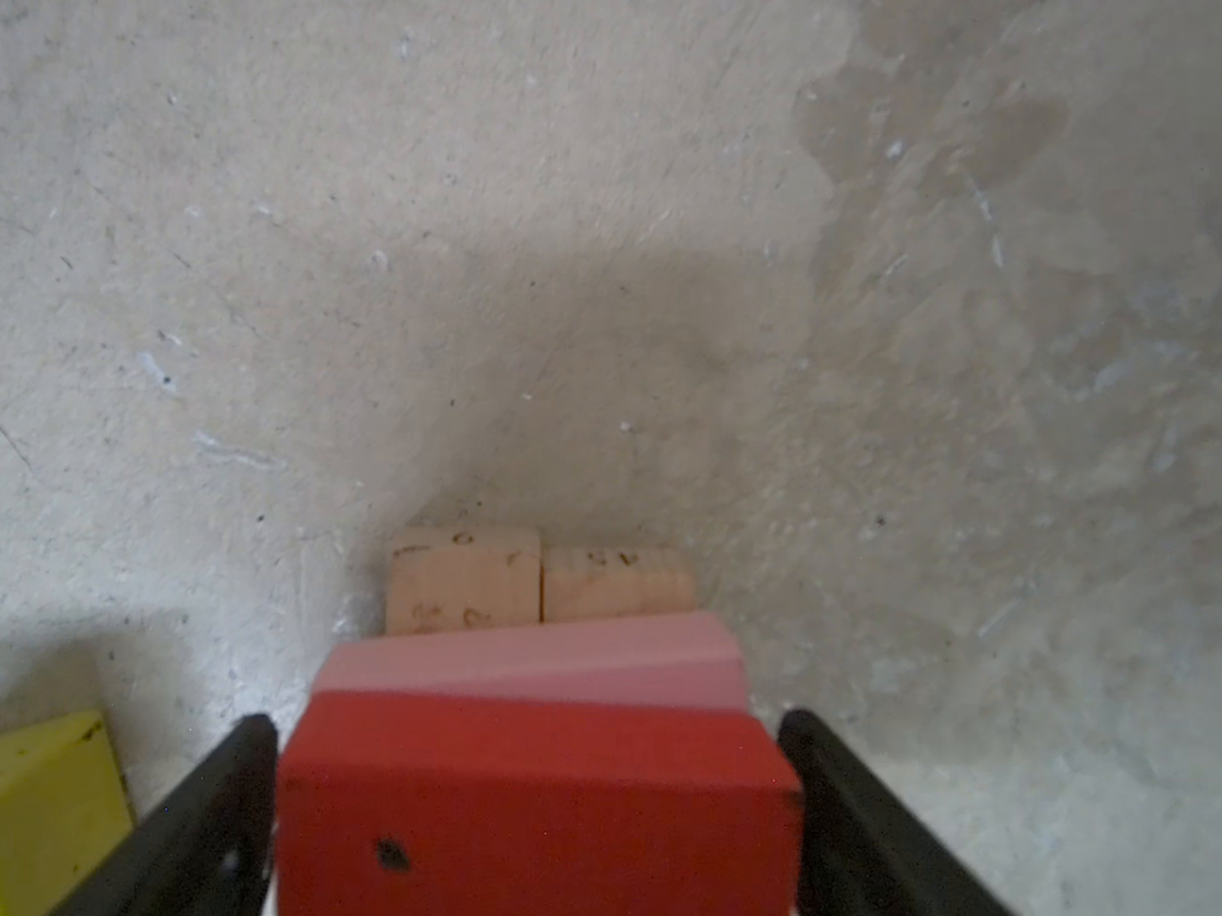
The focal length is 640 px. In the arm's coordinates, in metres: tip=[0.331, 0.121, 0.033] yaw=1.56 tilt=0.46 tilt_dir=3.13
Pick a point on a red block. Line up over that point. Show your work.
Red block: pixel (531, 815)
Where the gripper would land: (516, 755)
Offset right in the image ≈ 0.001 m
Offset up in the image ≈ 0.006 m, after correcting for the viewing angle (in raw pixels, the point is below the landing spot)
Image right, in the arm's axes = (cos(yaw), sin(yaw)) = (cos(1.56), sin(1.56)) = (0.011, 1.000)
Image up, in the arm's axes = (-sin(yaw), cos(yaw)) = (-1.000, 0.011)
Move = offset right × image right + offset up × image up = 0.001 × (0.011, 1.000) + 0.006 × (-1.000, 0.011) = (-0.006, 0.001) m
New position = tip + move = (0.331, 0.121) + (-0.006, 0.001) = (0.325, 0.122) m
Length of the move = √((-0.006)² + 0.001²) = 0.006 m
Lined up to begin with (within 0.02 m)? 0.006 < 0.02, so yes
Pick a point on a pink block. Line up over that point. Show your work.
Pink block: pixel (531, 662)
Where the gripper would land: (516, 755)
Offset right in the image ≈ 0.002 m
Offset up in the image ≈ 0.015 m
Image right, in the arm's axes = (cos(yaw), sin(yaw)) = (cos(1.56), sin(1.56)) = (0.011, 1.000)
Image up, in the arm's axes = (-sin(yaw), cos(yaw)) = (-1.000, 0.011)
Move = offset right × image right + offset up × image up = 0.002 × (0.011, 1.000) + 0.015 × (-1.000, 0.011) = (-0.015, 0.002) m
New position = tip + move = (0.331, 0.121) + (-0.015, 0.002) = (0.316, 0.123) m
Length of the move = √((-0.015)² + 0.002²) = 0.015 m
Lined up to begin with (within 0.02 m)? 0.015 < 0.02, so yes
